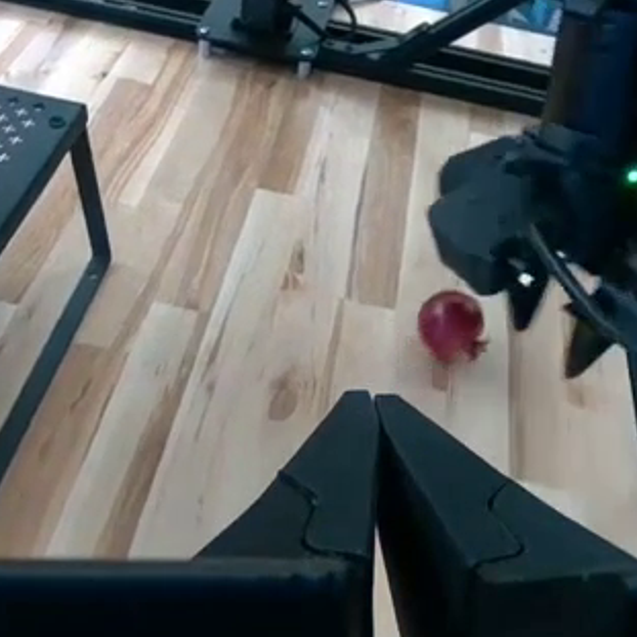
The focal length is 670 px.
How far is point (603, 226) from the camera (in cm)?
31.8
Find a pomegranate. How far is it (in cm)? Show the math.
Location: (453, 341)
Opposite edges: (446, 292), (455, 361)
Size in pixels = √((455 − 446)² + (361 − 292)²) = 70 px
Real size ≈ 5.0 cm
Distance = focal length × real size / size in pixels = 670 × 5.0 / 70 = 47.9 cm
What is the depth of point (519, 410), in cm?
46.9
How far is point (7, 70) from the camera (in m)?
0.630
